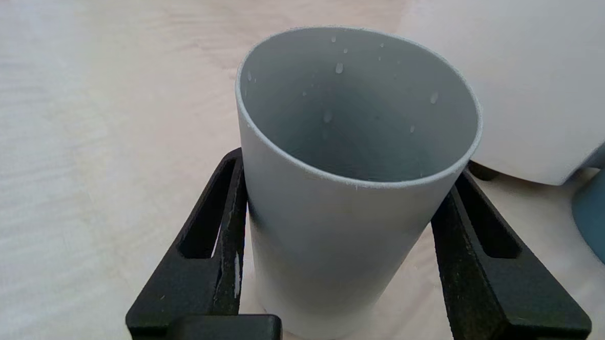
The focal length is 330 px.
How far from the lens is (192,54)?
0.954 ft

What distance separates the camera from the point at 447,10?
221 millimetres

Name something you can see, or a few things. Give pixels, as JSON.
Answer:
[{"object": "cup", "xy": [334, 230]}]

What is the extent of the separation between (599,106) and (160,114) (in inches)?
10.96

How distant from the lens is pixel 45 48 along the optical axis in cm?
25.9

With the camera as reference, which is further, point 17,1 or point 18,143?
point 17,1

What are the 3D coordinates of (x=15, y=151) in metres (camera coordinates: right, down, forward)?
(-0.160, -0.010, 0.184)

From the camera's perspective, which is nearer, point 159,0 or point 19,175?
point 19,175

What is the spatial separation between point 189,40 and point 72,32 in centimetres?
9.5

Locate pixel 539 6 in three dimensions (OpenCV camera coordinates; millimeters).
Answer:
(130, -90, 183)

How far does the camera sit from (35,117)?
0.675 ft

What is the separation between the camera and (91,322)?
0.132 meters

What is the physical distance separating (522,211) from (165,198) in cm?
22.8

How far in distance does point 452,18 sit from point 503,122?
7.7 centimetres

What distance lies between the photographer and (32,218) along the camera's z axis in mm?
158

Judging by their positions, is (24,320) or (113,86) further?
(113,86)

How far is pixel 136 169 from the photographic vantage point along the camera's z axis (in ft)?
0.624

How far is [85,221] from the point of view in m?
0.162
